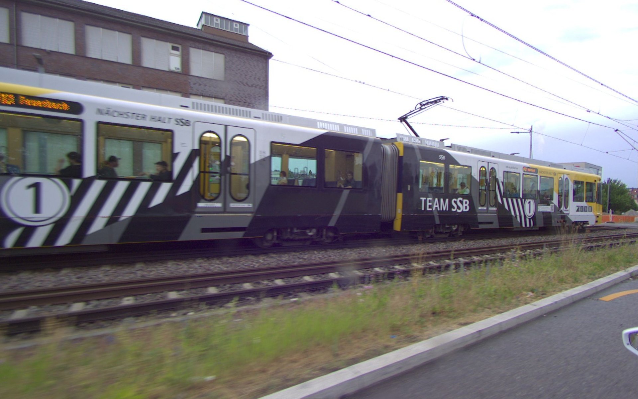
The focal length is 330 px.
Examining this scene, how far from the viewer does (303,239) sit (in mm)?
11638

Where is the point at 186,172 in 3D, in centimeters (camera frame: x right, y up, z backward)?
(-317, 67, -772)

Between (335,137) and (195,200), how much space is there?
438cm

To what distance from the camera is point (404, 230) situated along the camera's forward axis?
40.0ft

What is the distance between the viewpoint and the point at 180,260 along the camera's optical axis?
26.0 ft

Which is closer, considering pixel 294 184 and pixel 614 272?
pixel 614 272

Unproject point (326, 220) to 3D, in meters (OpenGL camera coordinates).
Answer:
(0.15, -0.54, -9.78)

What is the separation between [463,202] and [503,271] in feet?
24.5

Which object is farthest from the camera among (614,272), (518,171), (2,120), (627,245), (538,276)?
(518,171)

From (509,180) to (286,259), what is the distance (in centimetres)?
1649

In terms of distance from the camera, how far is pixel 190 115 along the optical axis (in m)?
7.81

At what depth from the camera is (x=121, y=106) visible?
23.0ft

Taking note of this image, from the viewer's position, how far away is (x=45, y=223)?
6.35 m

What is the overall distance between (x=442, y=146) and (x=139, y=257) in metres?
11.1

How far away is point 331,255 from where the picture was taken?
353 inches

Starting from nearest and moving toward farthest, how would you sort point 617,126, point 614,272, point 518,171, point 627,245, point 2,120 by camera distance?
1. point 614,272
2. point 2,120
3. point 627,245
4. point 518,171
5. point 617,126

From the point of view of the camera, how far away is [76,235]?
6707 mm

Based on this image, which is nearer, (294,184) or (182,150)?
(182,150)

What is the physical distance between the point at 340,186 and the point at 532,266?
5365 mm

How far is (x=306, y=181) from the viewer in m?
9.98

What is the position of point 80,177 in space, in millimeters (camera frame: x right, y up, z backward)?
(-4875, 482, -6629)

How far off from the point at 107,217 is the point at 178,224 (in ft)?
4.57

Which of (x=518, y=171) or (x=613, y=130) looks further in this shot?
(x=613, y=130)
